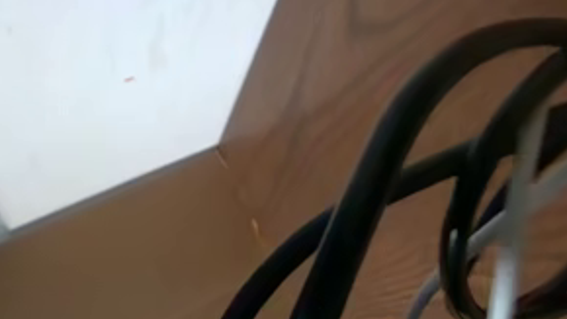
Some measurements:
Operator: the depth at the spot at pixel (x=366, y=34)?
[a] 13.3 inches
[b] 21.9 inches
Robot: b
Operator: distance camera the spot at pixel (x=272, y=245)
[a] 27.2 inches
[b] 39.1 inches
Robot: b
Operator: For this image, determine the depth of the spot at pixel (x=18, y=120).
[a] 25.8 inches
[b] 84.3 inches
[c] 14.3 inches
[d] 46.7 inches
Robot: a
